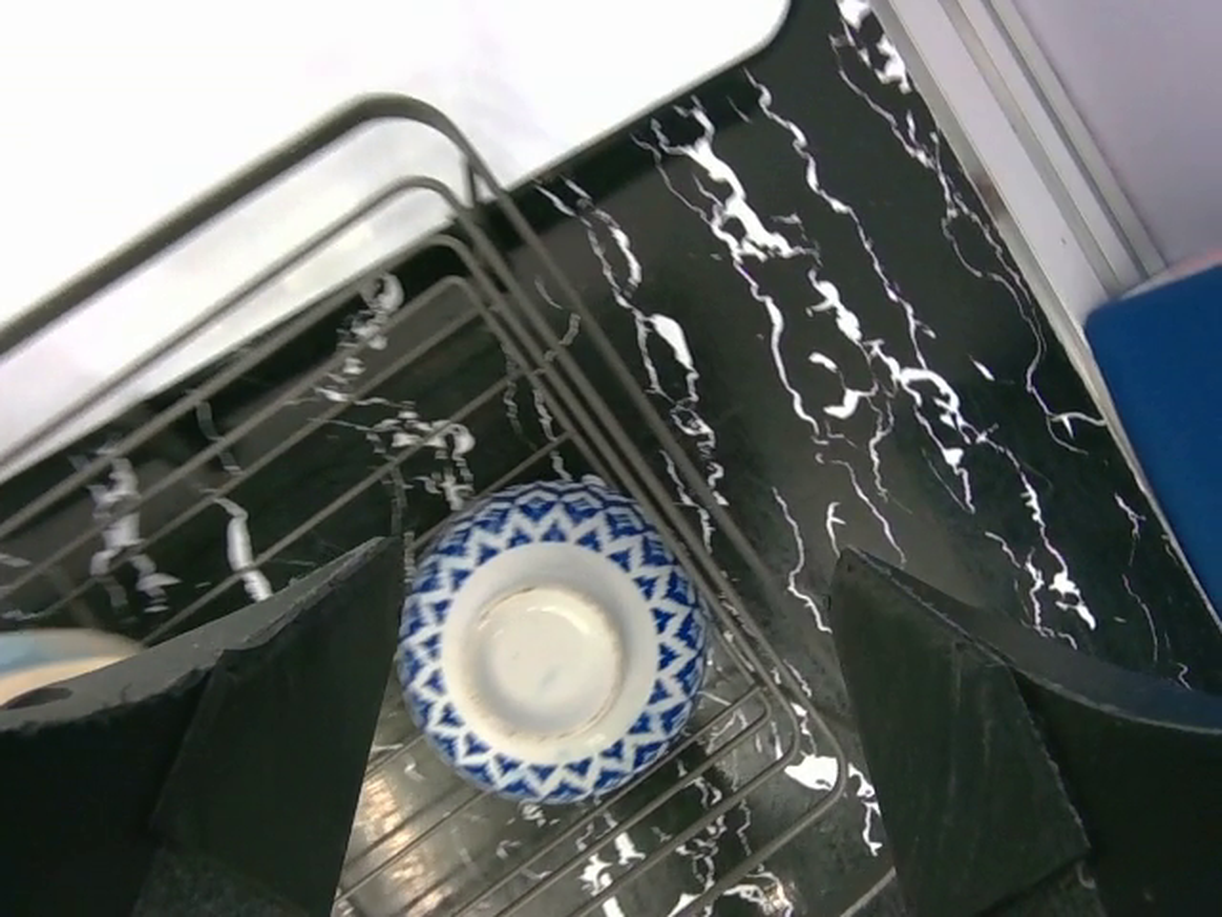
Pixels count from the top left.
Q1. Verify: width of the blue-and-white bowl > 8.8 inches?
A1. no

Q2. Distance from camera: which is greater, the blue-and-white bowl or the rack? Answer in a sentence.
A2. Given the blue-and-white bowl and the rack, the farther one from the lens is the rack.

